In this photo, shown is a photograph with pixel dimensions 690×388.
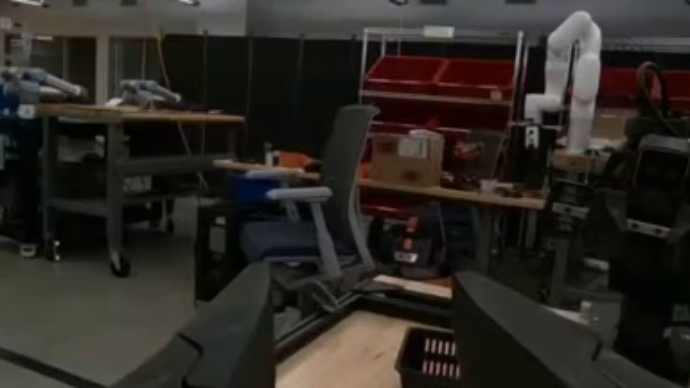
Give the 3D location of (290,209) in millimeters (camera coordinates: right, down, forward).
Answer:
(-252, 71, 2694)

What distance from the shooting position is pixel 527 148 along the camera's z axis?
290.9cm

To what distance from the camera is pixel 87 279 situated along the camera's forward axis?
329.9 cm

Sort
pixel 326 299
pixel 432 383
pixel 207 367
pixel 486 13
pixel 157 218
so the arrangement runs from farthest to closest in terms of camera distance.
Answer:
pixel 486 13
pixel 157 218
pixel 326 299
pixel 432 383
pixel 207 367

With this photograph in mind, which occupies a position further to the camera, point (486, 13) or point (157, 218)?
point (486, 13)

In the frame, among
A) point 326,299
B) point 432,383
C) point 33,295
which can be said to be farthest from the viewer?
point 33,295

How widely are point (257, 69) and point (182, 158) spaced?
3.050 feet

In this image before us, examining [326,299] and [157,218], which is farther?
[157,218]

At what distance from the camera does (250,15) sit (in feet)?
16.361

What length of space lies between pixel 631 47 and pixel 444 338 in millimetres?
4478

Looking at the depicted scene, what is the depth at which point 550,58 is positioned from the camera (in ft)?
8.226

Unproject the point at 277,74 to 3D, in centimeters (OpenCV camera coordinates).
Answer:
(-48.5, -86.2, 421.6)

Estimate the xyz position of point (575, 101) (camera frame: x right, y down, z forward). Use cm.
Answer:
(98.3, -39.3, 247.5)

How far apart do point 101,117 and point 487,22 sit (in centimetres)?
300.9

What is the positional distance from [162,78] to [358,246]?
2812 millimetres

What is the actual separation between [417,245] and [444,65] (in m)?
1.598

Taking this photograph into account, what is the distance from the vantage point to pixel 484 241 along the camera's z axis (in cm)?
299.8

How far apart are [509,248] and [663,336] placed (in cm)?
292.9

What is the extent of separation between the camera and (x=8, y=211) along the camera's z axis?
369.1 cm

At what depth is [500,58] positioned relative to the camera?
160.17 inches

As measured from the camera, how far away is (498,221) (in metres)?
3.300

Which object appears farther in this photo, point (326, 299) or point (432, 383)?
point (326, 299)

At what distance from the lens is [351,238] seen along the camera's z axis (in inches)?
94.45
